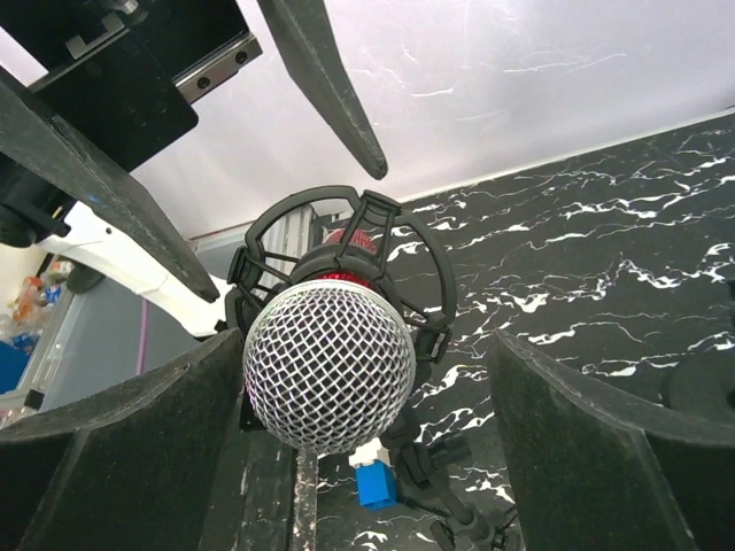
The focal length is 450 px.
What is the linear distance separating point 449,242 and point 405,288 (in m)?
0.097

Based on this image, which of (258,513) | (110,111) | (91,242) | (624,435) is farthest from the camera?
(258,513)

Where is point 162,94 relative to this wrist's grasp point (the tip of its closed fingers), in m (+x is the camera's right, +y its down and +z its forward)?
(-0.080, -0.093, 0.028)

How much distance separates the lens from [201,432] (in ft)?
0.369

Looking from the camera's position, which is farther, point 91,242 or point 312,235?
point 312,235

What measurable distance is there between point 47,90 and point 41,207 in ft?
0.952

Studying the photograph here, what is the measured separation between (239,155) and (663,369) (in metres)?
0.661

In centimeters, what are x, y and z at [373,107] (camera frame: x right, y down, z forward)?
(0.9, -25.6, 66.7)

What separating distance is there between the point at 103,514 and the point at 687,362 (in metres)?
0.540

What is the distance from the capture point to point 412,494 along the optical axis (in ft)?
1.609

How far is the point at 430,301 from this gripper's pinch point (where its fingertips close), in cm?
48.4

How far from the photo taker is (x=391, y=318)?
5.32 inches

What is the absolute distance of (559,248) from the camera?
1.970ft

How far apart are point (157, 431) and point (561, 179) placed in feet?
2.253

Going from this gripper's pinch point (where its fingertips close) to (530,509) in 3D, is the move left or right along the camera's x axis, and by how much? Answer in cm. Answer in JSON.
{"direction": "right", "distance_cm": 4.1}

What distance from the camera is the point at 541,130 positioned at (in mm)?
705

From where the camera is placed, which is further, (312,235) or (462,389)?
(312,235)

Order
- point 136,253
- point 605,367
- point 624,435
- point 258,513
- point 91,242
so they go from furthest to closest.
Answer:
point 258,513, point 605,367, point 136,253, point 91,242, point 624,435

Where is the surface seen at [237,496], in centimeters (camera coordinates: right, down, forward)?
(-16.3, 27.0, 55.8)

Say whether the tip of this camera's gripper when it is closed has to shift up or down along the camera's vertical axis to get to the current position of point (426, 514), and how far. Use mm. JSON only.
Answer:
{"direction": "down", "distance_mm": 229}

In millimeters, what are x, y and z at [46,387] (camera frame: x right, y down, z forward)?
(-579, 193, 801)

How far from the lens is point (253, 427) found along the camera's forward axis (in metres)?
0.607

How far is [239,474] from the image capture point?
574 mm

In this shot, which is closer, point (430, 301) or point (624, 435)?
point (624, 435)

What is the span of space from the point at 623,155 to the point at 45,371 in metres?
1.049

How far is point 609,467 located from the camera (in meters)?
0.074

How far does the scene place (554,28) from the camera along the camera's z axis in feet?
1.909
